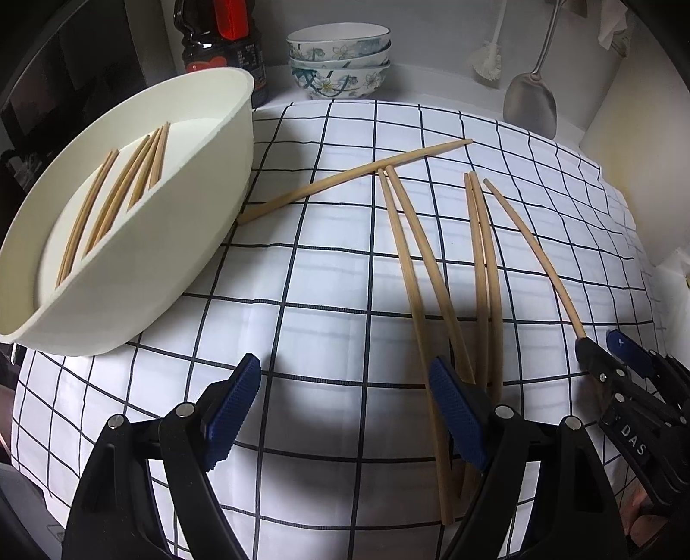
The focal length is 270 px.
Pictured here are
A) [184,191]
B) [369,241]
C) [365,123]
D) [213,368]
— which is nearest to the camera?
[184,191]

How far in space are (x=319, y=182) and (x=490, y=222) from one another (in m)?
0.135

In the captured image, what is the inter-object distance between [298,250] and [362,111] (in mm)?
173

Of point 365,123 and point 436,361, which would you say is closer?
point 436,361

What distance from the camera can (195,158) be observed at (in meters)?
0.087

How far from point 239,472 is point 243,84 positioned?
241 mm

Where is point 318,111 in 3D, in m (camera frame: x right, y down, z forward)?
(-0.026, -0.180, 0.225)

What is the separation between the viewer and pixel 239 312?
0.140 m

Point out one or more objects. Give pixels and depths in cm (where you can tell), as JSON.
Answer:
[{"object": "checked cloth", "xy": [328, 276], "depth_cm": 15.3}, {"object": "cream oval tray", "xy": [142, 259], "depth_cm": 8.8}, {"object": "metal spatula", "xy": [531, 99], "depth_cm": 20.6}, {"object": "white brush", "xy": [487, 60]}, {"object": "dark sauce bottle", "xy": [224, 48]}]

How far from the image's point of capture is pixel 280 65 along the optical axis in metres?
0.268

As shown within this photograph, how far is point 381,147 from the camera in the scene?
0.214m

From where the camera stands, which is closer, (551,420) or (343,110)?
(551,420)

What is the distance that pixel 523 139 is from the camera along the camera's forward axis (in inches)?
8.80

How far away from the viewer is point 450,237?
170 millimetres

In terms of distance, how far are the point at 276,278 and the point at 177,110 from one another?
9.66 inches

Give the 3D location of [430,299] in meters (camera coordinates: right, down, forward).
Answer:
(0.050, 0.006, 0.148)

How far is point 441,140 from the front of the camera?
221 mm

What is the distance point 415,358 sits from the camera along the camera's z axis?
133 mm
